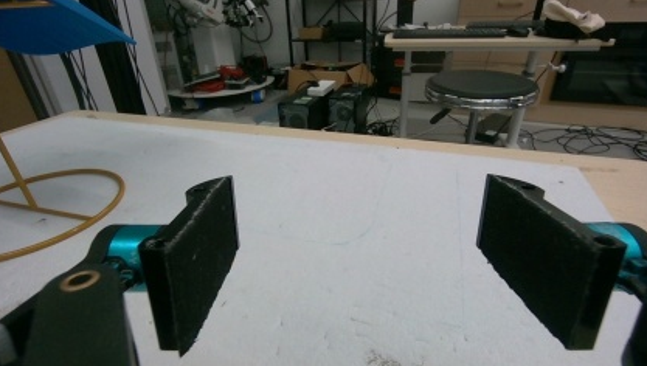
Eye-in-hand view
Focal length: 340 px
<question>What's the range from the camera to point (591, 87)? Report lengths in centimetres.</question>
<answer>Around 202.2 cm.</answer>
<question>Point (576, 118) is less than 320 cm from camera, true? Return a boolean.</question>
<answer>True</answer>
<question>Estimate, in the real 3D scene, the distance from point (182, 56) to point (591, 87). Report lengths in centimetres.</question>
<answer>Around 297.5 cm.</answer>
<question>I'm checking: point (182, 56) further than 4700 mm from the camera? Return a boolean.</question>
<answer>False</answer>
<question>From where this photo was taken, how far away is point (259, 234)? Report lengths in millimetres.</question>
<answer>Around 283 mm.</answer>
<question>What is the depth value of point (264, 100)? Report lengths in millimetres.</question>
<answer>Around 3014 mm.</answer>
